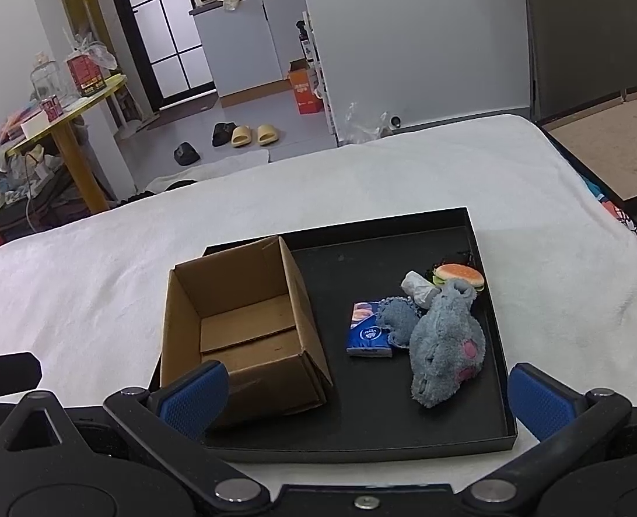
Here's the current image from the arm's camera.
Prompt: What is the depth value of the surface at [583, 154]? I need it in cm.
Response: roughly 61.1 cm

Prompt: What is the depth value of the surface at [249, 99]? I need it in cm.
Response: roughly 249.2 cm

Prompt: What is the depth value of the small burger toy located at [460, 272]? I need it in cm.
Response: roughly 41.9 cm

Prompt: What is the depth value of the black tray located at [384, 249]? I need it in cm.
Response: roughly 53.4 cm

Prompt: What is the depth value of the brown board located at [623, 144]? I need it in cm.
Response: roughly 58.7 cm

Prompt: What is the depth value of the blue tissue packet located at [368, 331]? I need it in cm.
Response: roughly 42.3 cm

